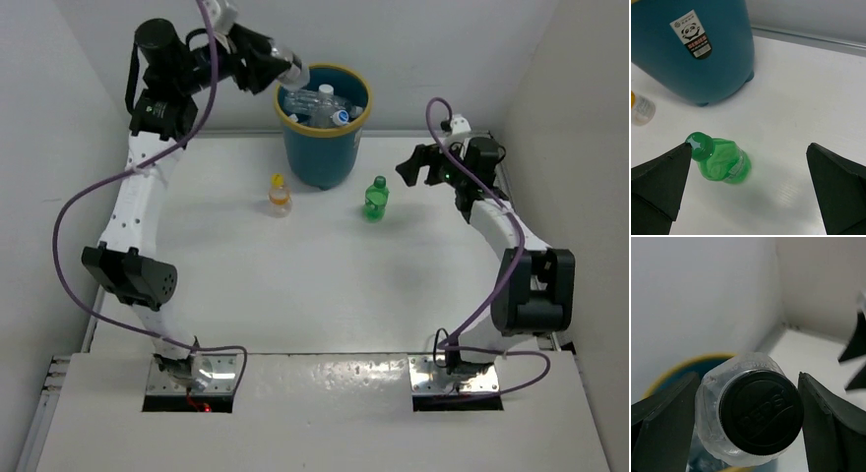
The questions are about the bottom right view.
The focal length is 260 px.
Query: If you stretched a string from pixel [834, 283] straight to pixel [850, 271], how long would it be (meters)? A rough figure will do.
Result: 0.07 m
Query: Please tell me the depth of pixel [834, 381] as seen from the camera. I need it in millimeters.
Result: 756 mm
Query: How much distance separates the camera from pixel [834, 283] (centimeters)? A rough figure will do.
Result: 83 cm
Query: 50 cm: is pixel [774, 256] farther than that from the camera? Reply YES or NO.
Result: YES
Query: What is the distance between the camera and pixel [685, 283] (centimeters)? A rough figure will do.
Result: 59 cm
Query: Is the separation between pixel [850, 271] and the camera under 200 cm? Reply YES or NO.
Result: YES
